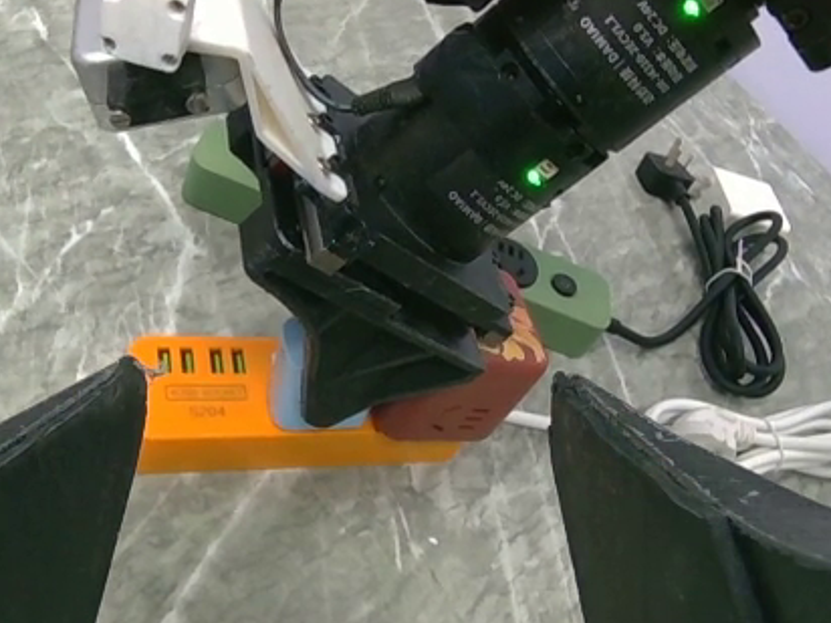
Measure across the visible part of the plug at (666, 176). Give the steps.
Physical size ≈ 4.2 cm
Opposite edges: (656, 154), (679, 203)
Size in pixels = sqrt((679 - 656)^2 + (203 - 154)^2) = 54 px
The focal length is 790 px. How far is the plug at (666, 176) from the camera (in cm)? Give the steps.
Distance = focal length * physical size / size in pixels = 790 * 4.2 / 54 = 61.4 cm
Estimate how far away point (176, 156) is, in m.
0.448
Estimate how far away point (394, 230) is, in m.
0.225
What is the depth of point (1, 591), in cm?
9.4
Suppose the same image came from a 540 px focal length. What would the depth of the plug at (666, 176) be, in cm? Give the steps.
Distance = focal length * physical size / size in pixels = 540 * 4.2 / 54 = 42.0 cm
